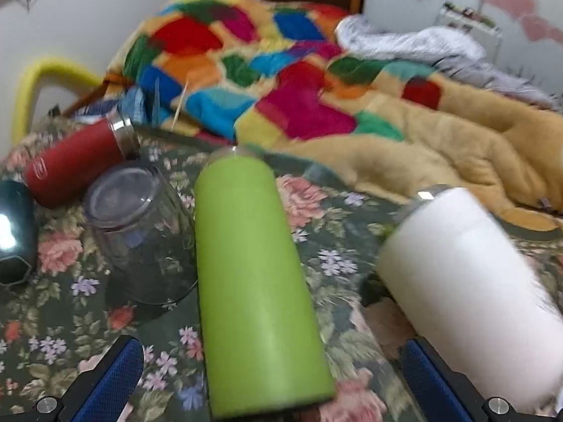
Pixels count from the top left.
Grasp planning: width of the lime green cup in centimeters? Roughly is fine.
6 centimetres

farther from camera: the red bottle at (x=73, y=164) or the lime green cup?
the red bottle

